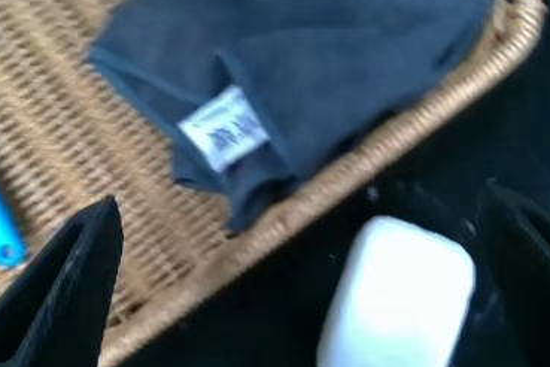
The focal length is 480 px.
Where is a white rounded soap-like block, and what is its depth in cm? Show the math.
Position in the image: (406, 285)
Endpoints: (337, 292), (457, 336)
Size in pixels = sqrt((457 - 337)**2 + (336 - 292)**2) = 128 px
True size ~ 6.3 cm
Distance from the camera = focal length * true size / size in pixels = 480 * 6.3 / 128 = 23.6 cm
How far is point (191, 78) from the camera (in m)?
0.218
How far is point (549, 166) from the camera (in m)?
0.260
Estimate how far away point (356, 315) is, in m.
0.228
